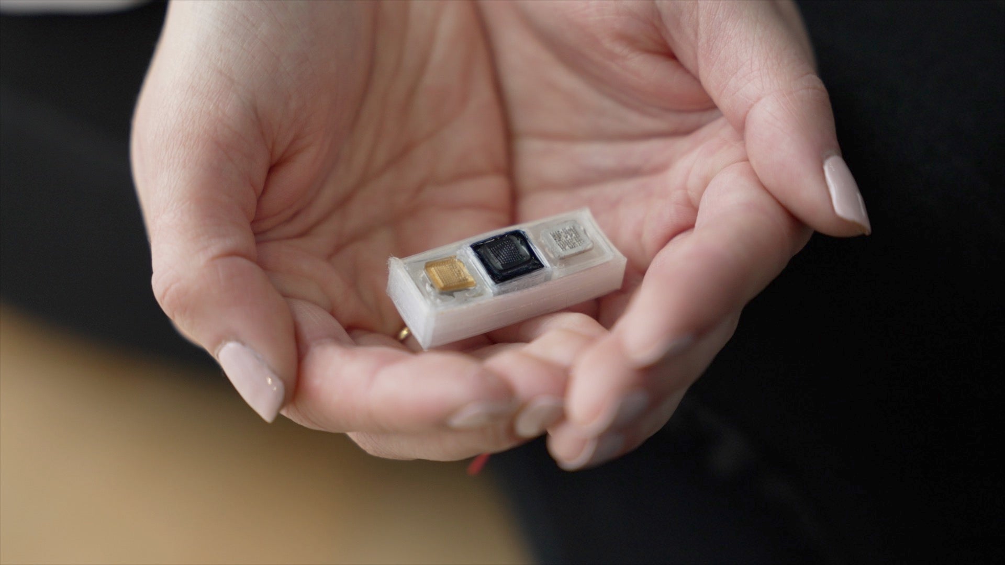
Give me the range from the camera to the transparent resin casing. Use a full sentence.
Measured from the camera, the transparent resin casing is 0.191 metres away.
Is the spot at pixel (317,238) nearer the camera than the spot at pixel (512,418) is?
Nope.
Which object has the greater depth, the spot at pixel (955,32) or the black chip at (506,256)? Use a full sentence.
Between the spot at pixel (955,32) and the black chip at (506,256), the more distant from the lens is the spot at pixel (955,32).
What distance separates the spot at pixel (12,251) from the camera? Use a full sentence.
Looking through the camera, the spot at pixel (12,251) is about 0.261 metres away.
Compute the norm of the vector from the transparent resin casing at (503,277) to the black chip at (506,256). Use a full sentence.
The direct distance between the transparent resin casing at (503,277) and the black chip at (506,256) works out to 0.006 metres.
